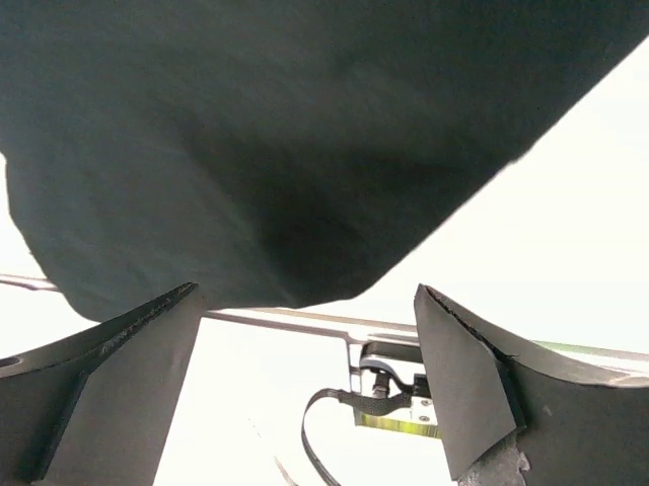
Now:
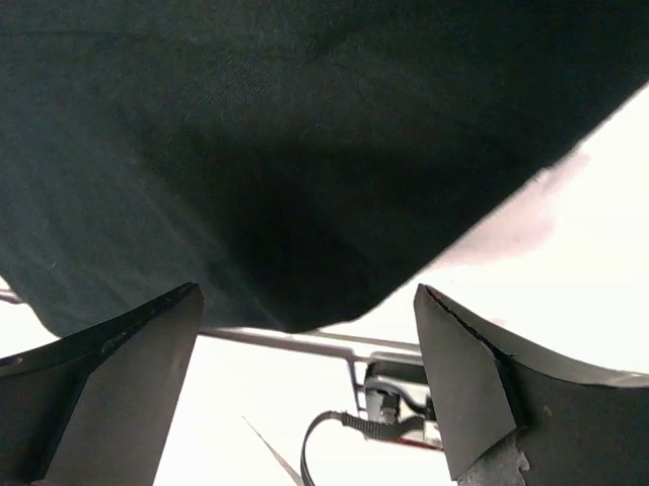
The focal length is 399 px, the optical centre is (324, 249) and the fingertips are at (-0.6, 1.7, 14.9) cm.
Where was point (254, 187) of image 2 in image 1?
[276, 179]
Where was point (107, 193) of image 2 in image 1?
[153, 182]
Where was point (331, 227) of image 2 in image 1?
[337, 214]
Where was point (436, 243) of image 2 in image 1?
[424, 228]
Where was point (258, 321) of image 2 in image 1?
[270, 297]
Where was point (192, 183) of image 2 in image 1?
[226, 174]
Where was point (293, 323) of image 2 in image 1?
[302, 298]
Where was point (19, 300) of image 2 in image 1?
[42, 285]
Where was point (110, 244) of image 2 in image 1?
[145, 227]
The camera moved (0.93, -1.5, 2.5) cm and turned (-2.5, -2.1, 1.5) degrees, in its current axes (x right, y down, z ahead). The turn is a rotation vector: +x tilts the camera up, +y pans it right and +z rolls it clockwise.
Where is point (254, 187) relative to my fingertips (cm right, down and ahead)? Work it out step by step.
In image 1: (276, 179)
Lens distortion: small
Corrected for the turn = (276, 179) rotated by (2.5, 2.1, -1.5) degrees = (288, 162)
Disparity in x = 288 − 254 = 34 px
Pixels from centre = 288 − 324 = -36 px
Depth = (focal length × move right − pixels from centre × move ahead) ÷ disparity = (399 × 0.93 − (-36) × 2.5) ÷ 34 = (371.07 − (-90)) ÷ 34 = 461.07 ÷ 34 = 13.6 cm
Right of the camera = (x − centre x) × depth ÷ focal length = (254 − 324) × 13.6 ÷ 399 = -2.4 cm
Down from the camera = (y − centre y) × depth ÷ focal length = (187 − 249) × 13.6 ÷ 399 = -2.1 cm
Offset = (right, down, depth) − fingertips = (-2.4, -2.1, 13.6) − (-0.6, 1.7, 14.9) = (-1.8, -3.8, -1.3) cm
Would closing now pinch that exact spot? no
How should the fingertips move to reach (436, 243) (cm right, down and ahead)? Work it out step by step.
In image 1: (424, 228)
Lens distortion: small
Corrected for the turn = (424, 228) rotated by (2.5, 2.1, -1.5) degrees = (439, 207)
Disparity in y = 207 − 243 = -36 px
Pixels from centre = 207 − 249 = -42 px
Depth = (focal length × move down − pixels from centre × move ahead) ÷ disparity = (399 × (-1.5) − (-42) × 2.5) ÷ (-36) = (-598.5 − (-105)) ÷ (-36) = -493.5 ÷ (-36) = 13.7 cm
Right of the camera = (x − centre x) × depth ÷ focal length = (436 − 324) × 13.7 ÷ 399 = 3.8 cm
Down from the camera = (y − centre y) × depth ÷ focal length = (243 − 249) × 13.7 ÷ 399 = -0.2 cm
Offset = (right, down, depth) − fingertips = (3.8, -0.2, 13.7) − (-0.6, 1.7, 14.9) = (4.4, -1.9, -1.2) cm
Would closing now pinch that exact spot? no
